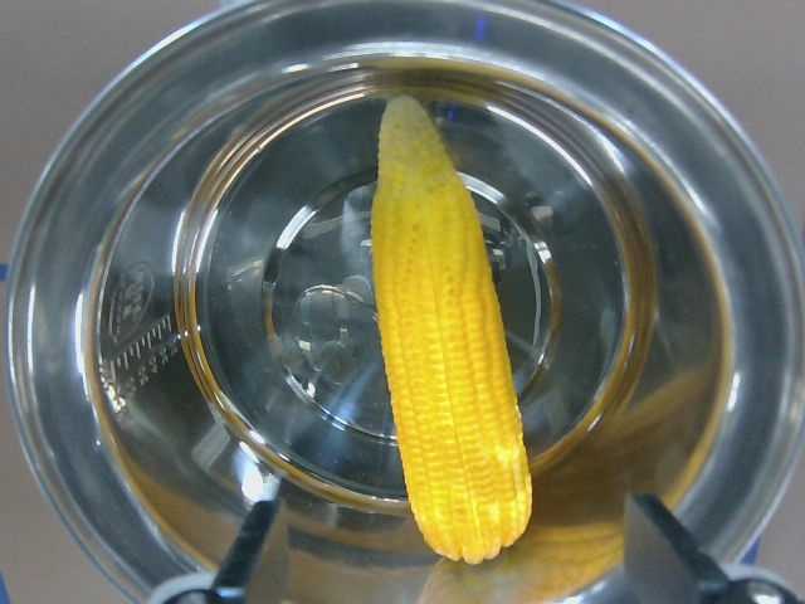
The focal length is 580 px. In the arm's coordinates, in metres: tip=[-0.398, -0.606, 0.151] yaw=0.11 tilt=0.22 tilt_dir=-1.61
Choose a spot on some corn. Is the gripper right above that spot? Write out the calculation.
Corn: pixel (448, 368)
Where the gripper would land: (445, 419)
Error right in the image ≈ 0.000 m
Error up in the image ≈ 0.020 m
Image right, in the arm's axes = (cos(yaw), sin(yaw)) = (cos(0.11), sin(0.11)) = (0.994, 0.110)
Image up, in the arm's axes = (-sin(yaw), cos(yaw)) = (-0.110, 0.994)
Move = error right * image right + error up * image up = 0.000 * (0.994, 0.110) + 0.020 * (-0.110, 0.994) = (-0.002, 0.020) m
Goal = tip + move = (-0.398, -0.606) + (-0.002, 0.020) = (-0.400, -0.586) m
Distance to move = sqrt((-0.002)^2 + 0.020^2) = 0.02010 m
Lined up (within 0.02 m)? 0.02010 >= 0.02, so no
